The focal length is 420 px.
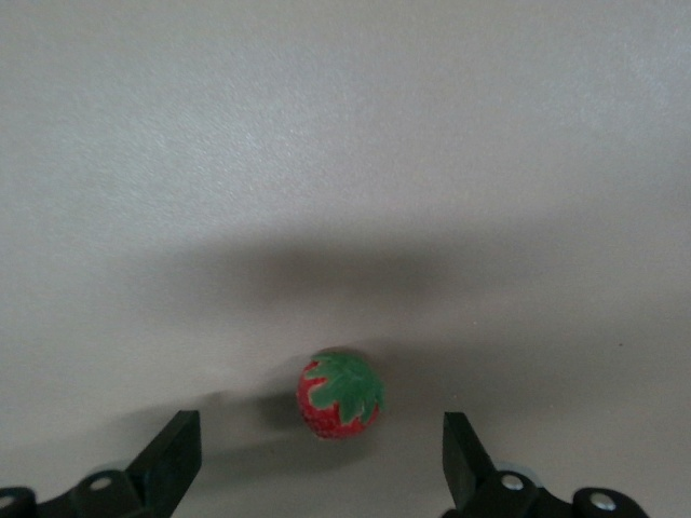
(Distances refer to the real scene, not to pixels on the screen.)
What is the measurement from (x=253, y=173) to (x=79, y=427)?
0.114 meters

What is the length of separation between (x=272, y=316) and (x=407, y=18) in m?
0.119

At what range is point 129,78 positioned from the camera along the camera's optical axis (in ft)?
0.464

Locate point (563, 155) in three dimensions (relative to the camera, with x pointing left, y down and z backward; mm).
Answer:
(-83, -42, -161)

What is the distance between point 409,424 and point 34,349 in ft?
0.468

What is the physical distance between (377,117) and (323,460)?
134 mm

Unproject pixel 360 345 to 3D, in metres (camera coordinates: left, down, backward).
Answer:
(-0.004, 0.032, -0.162)

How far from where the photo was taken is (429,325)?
0.164 metres

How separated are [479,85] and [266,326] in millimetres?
120

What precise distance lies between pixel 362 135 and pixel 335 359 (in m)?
0.083

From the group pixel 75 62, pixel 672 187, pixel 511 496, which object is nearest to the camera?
pixel 511 496

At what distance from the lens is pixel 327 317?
6.26 inches

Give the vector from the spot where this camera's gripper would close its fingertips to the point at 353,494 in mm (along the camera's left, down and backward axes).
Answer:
(-12, 32, -5)

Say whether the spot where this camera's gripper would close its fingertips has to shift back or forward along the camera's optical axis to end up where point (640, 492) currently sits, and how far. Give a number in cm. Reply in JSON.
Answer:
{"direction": "forward", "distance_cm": 2.0}

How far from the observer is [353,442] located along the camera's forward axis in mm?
166

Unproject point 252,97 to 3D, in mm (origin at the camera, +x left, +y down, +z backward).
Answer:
(34, -58, -147)

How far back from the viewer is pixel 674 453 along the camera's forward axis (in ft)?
0.602

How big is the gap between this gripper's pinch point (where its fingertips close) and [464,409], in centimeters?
5.8

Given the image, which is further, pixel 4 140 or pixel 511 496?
pixel 4 140

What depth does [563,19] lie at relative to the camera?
15.5 centimetres

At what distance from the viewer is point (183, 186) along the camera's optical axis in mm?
148

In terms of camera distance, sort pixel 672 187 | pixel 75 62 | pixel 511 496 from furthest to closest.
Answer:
pixel 672 187, pixel 75 62, pixel 511 496

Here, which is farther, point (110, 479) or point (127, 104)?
point (127, 104)

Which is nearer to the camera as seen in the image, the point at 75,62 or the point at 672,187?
the point at 75,62

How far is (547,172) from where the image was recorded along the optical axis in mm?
161

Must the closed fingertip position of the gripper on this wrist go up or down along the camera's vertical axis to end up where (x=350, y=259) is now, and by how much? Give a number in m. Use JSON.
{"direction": "up", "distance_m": 0.064}

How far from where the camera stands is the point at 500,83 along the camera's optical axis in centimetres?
15.5
